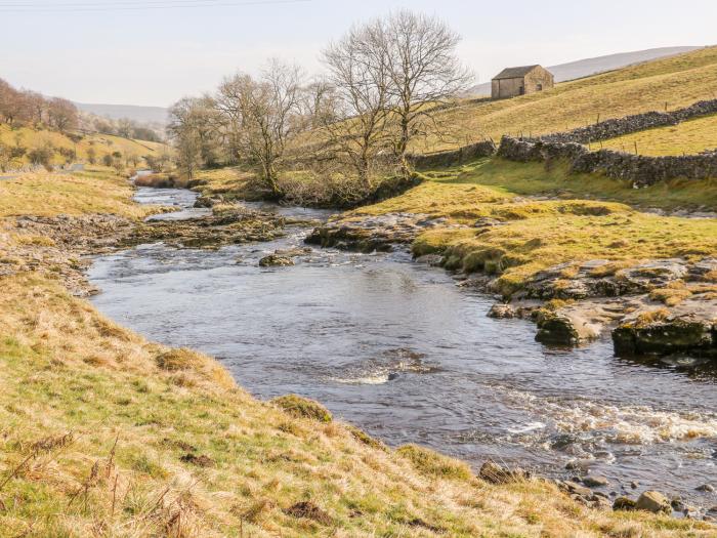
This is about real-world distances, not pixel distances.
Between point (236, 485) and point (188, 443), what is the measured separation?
1875mm

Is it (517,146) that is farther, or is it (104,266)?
(517,146)

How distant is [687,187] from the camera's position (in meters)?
39.1

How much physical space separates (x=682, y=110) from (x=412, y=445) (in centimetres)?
5535

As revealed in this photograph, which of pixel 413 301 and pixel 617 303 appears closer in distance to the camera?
pixel 617 303

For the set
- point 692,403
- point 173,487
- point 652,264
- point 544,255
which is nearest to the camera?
point 173,487

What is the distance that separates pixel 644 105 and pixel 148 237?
51313mm

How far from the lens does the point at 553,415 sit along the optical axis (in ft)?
48.9

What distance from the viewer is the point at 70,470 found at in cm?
748

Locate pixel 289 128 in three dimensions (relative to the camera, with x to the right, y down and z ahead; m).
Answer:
(-8.14, -16.52, 75.56)

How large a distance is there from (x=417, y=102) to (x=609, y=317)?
43.3 m

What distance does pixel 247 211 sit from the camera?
5888cm

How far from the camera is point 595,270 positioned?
26.0 m

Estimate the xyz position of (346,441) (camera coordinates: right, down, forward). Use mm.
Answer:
(-226, 3297, 12297)

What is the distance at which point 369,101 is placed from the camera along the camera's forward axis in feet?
193

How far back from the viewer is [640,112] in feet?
206

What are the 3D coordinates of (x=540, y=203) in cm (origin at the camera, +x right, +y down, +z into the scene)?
(1220, -440, 4306)

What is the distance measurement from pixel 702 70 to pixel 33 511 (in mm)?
86680

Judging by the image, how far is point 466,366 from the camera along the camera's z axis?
61.4 ft

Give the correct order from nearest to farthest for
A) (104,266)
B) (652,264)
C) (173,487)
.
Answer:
(173,487)
(652,264)
(104,266)

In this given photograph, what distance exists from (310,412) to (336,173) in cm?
4786

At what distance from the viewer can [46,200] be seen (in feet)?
189

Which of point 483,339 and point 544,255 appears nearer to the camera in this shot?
point 483,339
